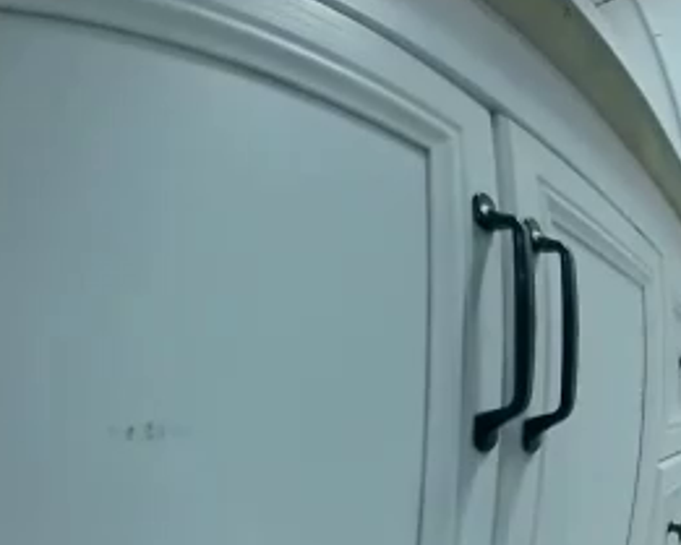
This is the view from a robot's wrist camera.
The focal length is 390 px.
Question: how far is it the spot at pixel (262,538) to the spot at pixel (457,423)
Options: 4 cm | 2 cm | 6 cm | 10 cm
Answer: 10 cm

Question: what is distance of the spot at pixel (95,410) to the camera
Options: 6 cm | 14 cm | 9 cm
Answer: 9 cm

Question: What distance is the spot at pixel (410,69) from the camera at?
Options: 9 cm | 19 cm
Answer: 19 cm

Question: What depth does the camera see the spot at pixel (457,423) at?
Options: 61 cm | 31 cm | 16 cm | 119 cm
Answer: 16 cm

